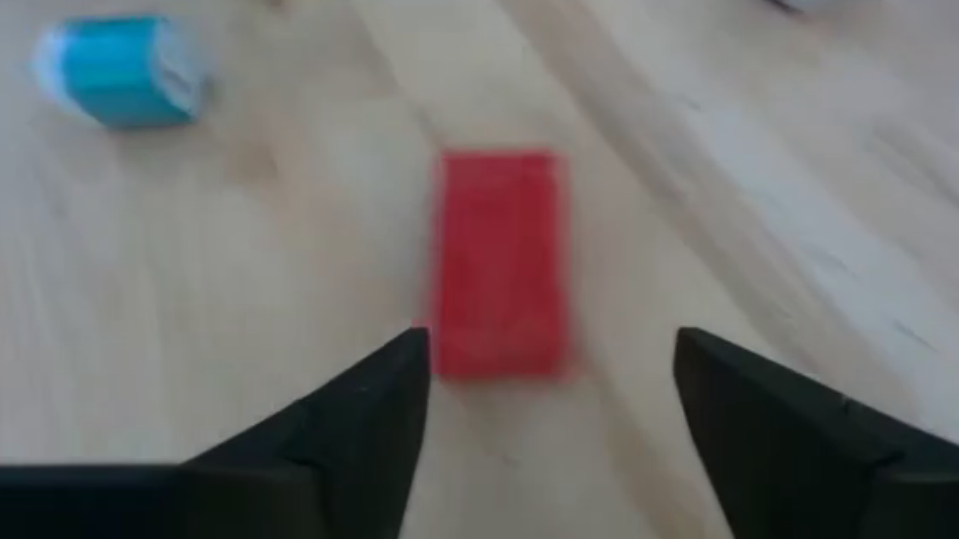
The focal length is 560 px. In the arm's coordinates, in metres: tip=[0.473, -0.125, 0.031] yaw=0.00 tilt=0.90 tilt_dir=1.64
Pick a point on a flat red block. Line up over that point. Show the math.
Flat red block: at (498, 260)
Going straight down, the gripper lands at: (551, 385)
Gap right in the picture ≈ -0.011 m
Gap up in the picture ≈ 0.027 m
Picture right, in the arm's axes = (cos(yaw), sin(yaw)) = (cos(0.00), sin(0.00)) = (1.000, 0.000)
Picture up, in the arm's axes = (-sin(yaw), cos(yaw)) = (0.000, 1.000)
Move = gap right × picture right + gap up × picture up = -0.011 × (1.000, 0.000) + 0.027 × (0.000, 1.000) = (-0.011, 0.027) m
New position = tip + move = (0.473, -0.125) + (-0.011, 0.027) = (0.462, -0.098) m
Distance to move = √((-0.011)² + 0.027²) = 0.029 m
Already lined up (within 0.02 m)? 0.029 ≥ 0.02, so no
